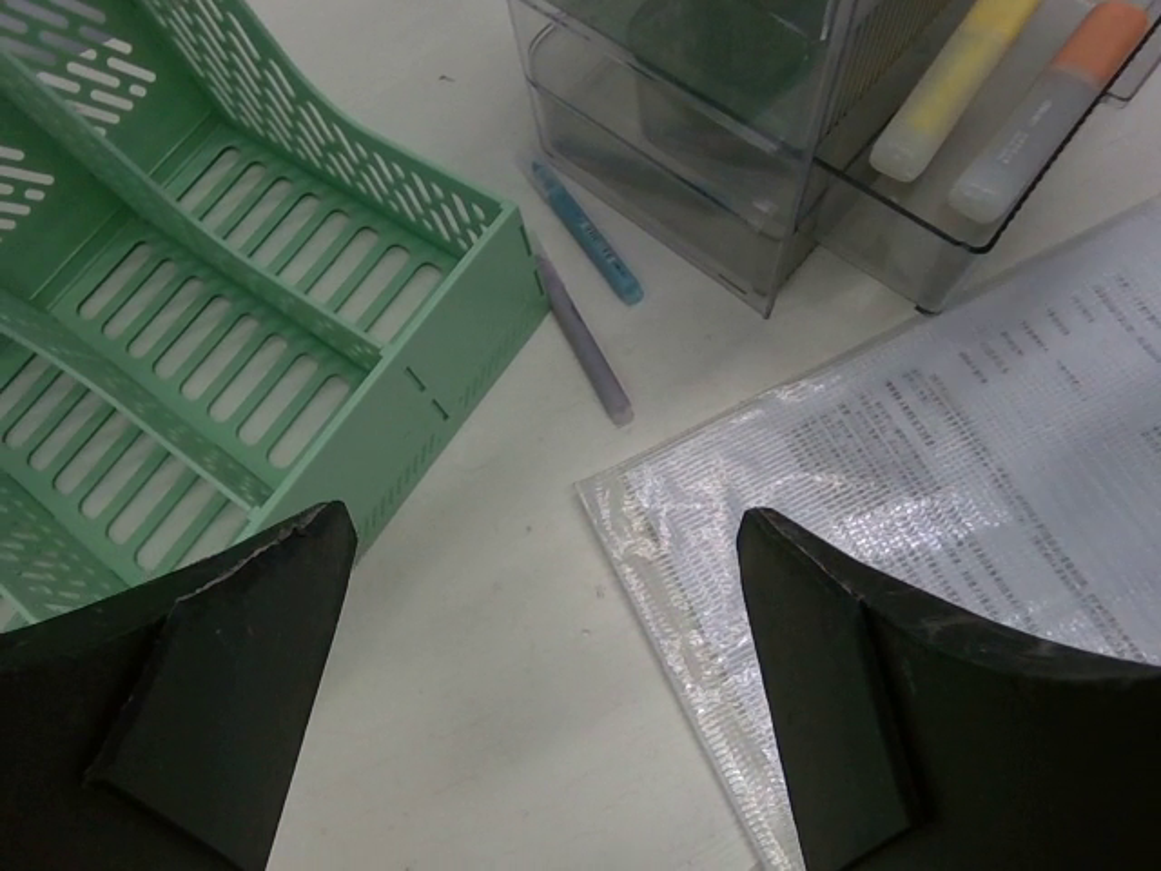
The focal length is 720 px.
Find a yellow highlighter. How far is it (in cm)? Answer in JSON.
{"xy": [946, 91], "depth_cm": 30.7}
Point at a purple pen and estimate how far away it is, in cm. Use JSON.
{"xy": [583, 340], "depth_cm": 36.2}
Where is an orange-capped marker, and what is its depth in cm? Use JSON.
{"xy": [1054, 109], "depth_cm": 29.5}
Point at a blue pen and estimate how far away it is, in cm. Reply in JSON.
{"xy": [586, 231], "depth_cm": 38.3}
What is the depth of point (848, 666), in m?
0.091
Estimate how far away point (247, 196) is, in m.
0.424
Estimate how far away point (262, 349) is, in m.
0.390
